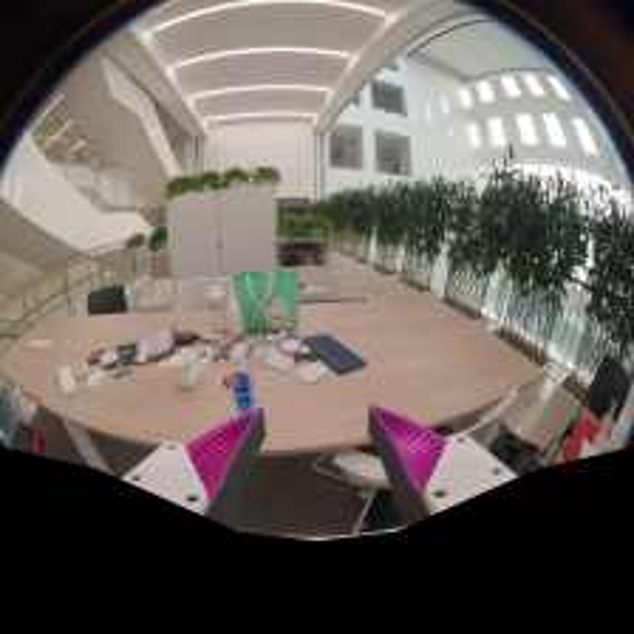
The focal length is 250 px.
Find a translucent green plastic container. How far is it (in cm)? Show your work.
Position in the image: (267, 298)
Edges: (239, 300), (298, 300)
Size in the image = 298 - 239 = 59 px
True size ≈ 26.8 cm
Depth = focal length * true size / size in the image = 250 * 26.8 / 59 = 113.6 cm
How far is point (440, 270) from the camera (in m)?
2.88
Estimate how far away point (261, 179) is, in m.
2.95
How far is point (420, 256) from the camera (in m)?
3.15
